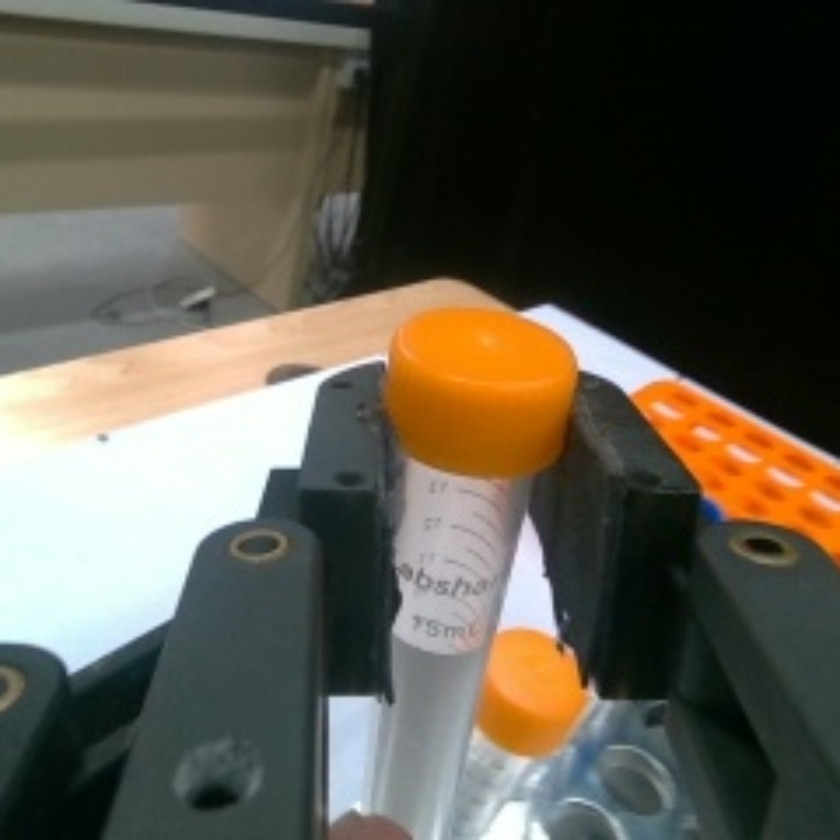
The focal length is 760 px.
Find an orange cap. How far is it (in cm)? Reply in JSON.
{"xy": [481, 376], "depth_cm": 9.3}
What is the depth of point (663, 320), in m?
1.231
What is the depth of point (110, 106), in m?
1.492
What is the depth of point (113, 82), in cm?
146.8
